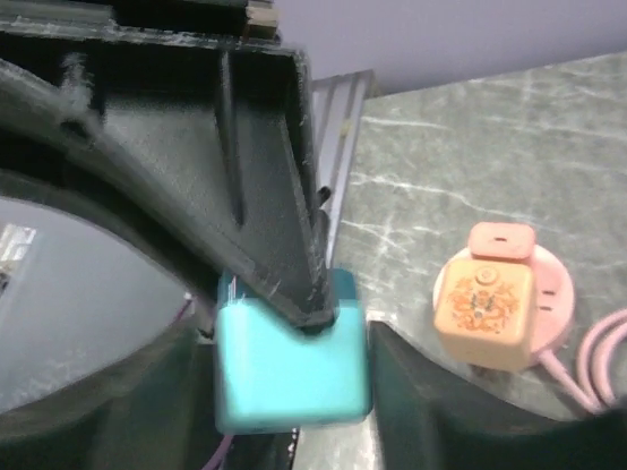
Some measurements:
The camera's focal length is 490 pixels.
1. What is the depth value of the teal USB charger plug at <292, 376>? (Unit: mm) Reply in plain English.
The teal USB charger plug at <292, 376> sits 127 millimetres from the camera.
2. If I wanted my jaws lined up with the teal USB charger plug at <292, 376>, how far would I slide sideways? (Unit: mm) Reply in plain English.
The lateral shift required before the jaws line up with the teal USB charger plug at <292, 376> is 3 millimetres right.
